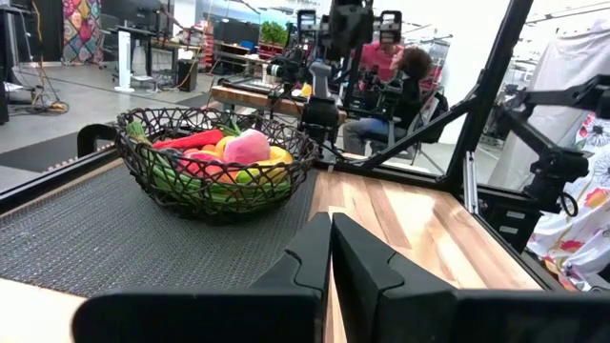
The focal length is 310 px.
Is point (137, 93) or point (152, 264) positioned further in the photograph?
point (137, 93)

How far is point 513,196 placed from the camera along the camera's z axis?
30.19 inches

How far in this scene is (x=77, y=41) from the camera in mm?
5300

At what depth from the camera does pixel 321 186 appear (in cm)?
64.4

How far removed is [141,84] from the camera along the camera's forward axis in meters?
5.119

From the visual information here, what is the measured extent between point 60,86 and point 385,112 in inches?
185.09

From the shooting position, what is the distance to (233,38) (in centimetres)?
523.0

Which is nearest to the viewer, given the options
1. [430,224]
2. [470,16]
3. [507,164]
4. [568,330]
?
[568,330]

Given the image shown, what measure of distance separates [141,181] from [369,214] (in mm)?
375

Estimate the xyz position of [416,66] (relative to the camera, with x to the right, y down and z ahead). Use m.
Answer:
(0.792, -0.776, 2.212)

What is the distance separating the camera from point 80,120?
10.680ft

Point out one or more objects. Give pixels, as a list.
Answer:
- seated person [400, 67]
- basket [217, 162]

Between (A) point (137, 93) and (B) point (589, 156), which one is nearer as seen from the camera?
(B) point (589, 156)

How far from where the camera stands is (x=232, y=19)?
5.141m

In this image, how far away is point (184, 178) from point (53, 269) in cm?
15.8

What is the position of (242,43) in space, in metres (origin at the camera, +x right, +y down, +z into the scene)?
(-1.095, -2.223, 5.228)

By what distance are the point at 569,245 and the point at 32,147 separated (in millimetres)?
4198

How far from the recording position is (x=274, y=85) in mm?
2077
